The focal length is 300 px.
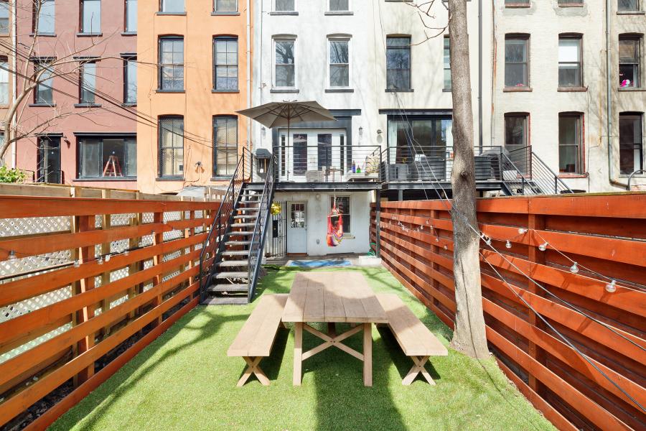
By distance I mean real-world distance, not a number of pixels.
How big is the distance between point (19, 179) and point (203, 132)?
5348 mm

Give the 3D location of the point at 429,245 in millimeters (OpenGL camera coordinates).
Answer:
(1876, -524, -5336)

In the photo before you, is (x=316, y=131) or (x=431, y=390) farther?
(x=316, y=131)

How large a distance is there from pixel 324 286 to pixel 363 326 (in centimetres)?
94

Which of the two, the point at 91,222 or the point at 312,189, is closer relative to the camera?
the point at 91,222

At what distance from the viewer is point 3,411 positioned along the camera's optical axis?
2.01 metres

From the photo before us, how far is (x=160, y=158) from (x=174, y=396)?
10.4 metres

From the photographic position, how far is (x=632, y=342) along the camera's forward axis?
69.2 inches

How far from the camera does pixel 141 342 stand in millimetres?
3824

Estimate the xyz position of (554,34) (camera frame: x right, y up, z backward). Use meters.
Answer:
(8.50, 6.65, -11.13)

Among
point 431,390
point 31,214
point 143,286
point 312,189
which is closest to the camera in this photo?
point 31,214

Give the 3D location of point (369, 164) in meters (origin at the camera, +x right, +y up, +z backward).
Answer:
(1.59, 1.77, -10.45)

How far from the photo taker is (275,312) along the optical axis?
3799mm

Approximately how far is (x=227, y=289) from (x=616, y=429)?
5.36m

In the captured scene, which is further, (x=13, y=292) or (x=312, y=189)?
(x=312, y=189)

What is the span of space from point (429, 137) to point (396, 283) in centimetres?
673

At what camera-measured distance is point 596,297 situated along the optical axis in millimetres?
2014

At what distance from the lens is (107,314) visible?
3.21m

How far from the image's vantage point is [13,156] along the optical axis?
11.2 metres

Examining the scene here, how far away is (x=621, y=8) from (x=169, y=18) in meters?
16.8

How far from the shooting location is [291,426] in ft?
8.26

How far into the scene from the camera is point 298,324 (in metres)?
3.13

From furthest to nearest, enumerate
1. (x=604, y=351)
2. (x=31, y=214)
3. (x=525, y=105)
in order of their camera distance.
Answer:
(x=525, y=105)
(x=31, y=214)
(x=604, y=351)
